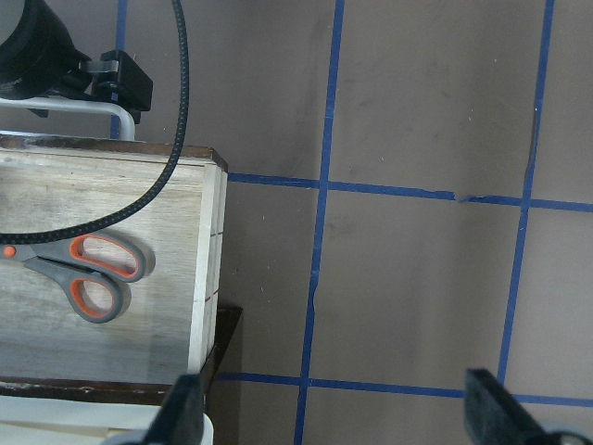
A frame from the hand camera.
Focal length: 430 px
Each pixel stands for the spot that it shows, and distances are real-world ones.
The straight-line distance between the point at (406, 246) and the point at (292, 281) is 14.1 centimeters.
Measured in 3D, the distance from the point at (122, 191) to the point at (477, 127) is 38.9 centimeters.
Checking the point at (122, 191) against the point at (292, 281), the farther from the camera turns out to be the point at (292, 281).
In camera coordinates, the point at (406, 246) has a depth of 50.8 centimeters.
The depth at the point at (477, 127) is 49.4 centimeters.
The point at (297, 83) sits 48.9 centimeters from the camera.
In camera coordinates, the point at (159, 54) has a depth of 48.6 centimeters.
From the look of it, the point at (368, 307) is 51.4 centimeters from the camera.
